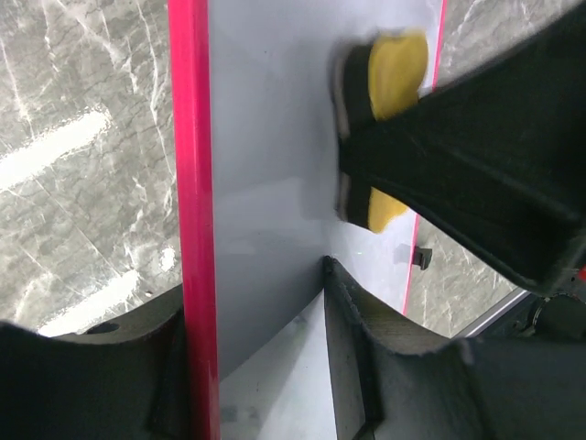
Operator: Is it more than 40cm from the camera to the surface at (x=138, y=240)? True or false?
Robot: False.
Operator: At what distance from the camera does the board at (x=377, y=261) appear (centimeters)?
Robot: 22.3
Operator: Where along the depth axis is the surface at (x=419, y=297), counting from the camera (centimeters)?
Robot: 38.5
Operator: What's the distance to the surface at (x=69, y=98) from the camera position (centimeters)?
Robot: 23.3
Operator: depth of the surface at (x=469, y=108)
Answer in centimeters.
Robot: 10.0
